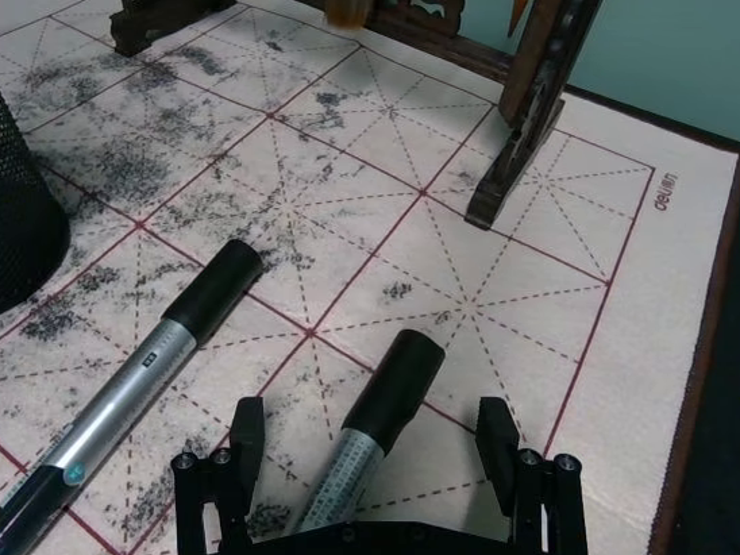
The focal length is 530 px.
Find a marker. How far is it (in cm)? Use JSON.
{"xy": [20, 521], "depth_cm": 15.8}
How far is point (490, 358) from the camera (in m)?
0.216
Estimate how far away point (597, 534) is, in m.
0.176
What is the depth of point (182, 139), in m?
0.290
